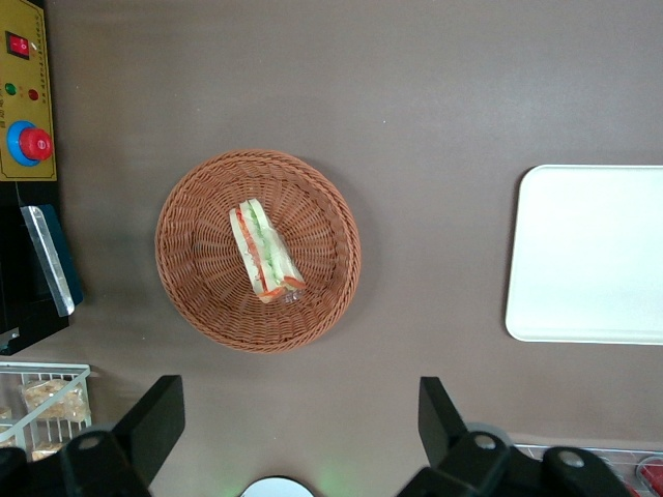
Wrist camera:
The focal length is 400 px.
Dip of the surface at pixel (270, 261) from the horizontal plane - 43 degrees
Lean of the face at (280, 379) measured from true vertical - 90 degrees
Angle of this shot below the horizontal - 77 degrees
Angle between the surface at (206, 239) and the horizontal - 2 degrees
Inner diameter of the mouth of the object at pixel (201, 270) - 10.7 in
